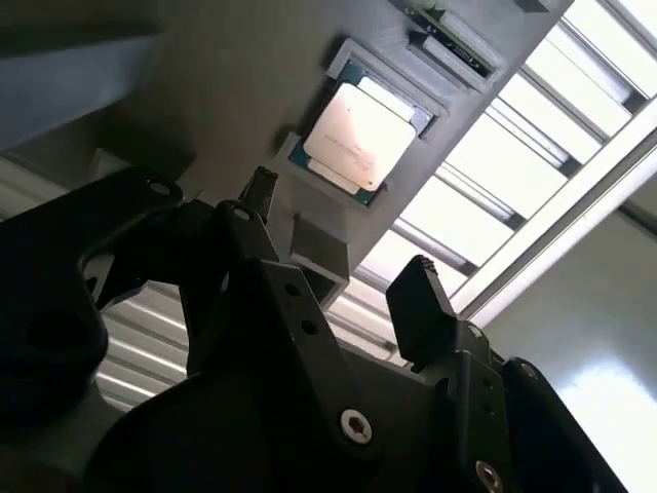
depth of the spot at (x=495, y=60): 162 mm
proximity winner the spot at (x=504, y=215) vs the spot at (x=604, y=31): the spot at (x=604, y=31)
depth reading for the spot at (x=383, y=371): 88 mm
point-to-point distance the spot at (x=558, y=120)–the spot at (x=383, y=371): 184 mm
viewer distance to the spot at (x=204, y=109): 195 mm
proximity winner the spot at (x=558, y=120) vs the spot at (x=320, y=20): the spot at (x=320, y=20)
